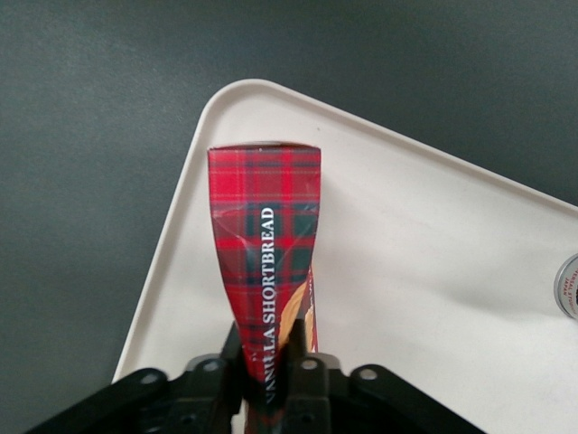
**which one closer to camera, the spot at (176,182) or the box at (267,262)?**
the box at (267,262)

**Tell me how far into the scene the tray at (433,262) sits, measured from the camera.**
24cm

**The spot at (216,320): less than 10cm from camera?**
no

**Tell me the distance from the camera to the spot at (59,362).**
22cm

